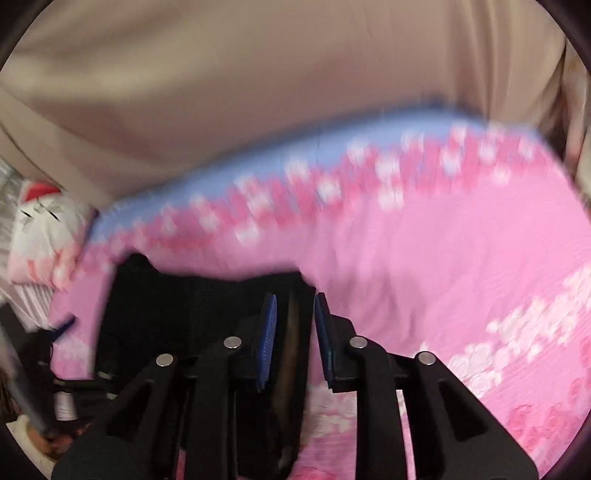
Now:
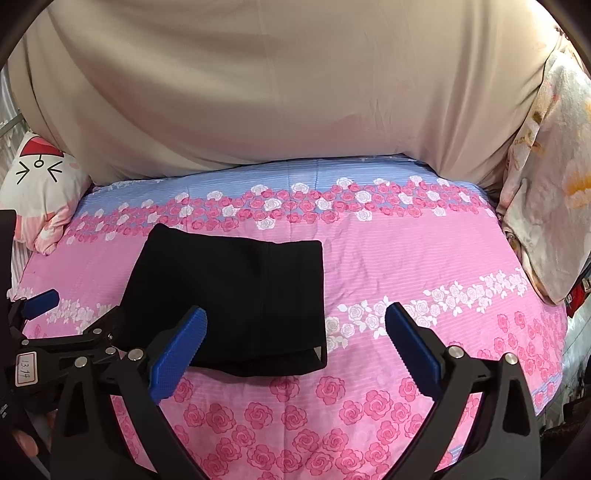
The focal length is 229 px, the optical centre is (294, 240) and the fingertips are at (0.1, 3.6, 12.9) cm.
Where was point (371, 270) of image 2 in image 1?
[401, 294]
